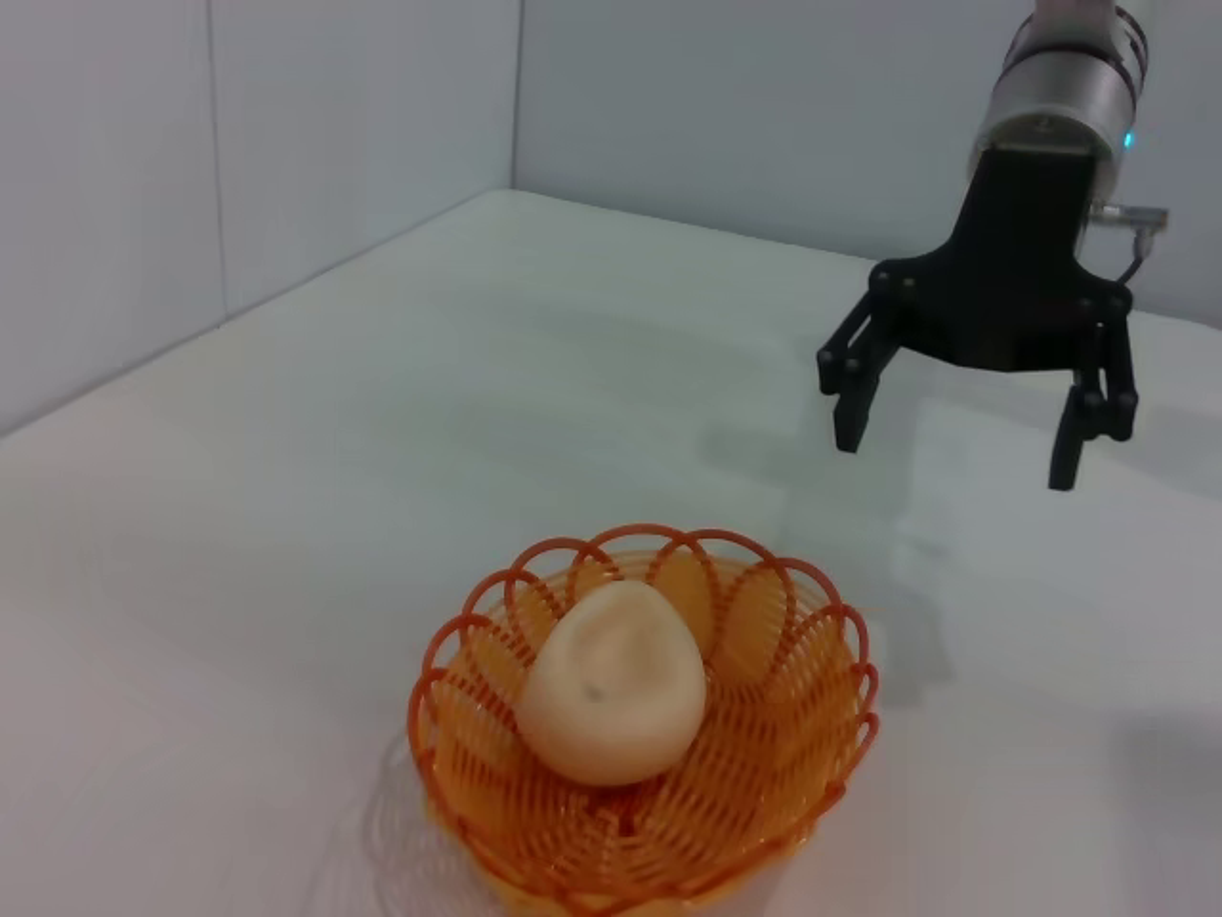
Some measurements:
Let's figure out how wide the pastry is.
(A) 10.2cm
(B) 5.2cm

B

Taking depth into account, what's the distance between the pastry at [611, 682] and the basket at [753, 810]?
(A) 0.8cm
(B) 1.5cm
(C) 5.5cm
(D) 2.9cm

C

I'd like the distance from the camera to the basket.
(A) 33.8cm
(B) 17.1cm
(C) 8.7cm
(D) 66.8cm

A

